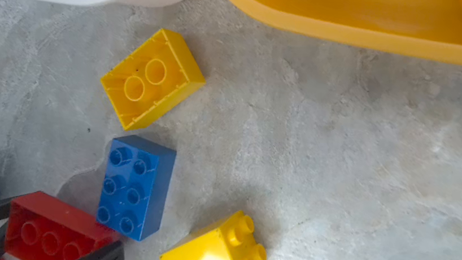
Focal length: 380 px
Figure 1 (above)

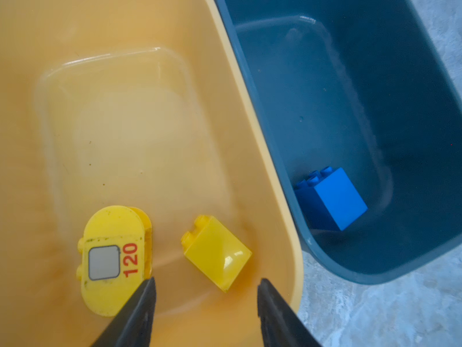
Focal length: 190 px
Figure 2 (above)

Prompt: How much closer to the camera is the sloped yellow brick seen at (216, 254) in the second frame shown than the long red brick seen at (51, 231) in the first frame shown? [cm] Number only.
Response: 8.7

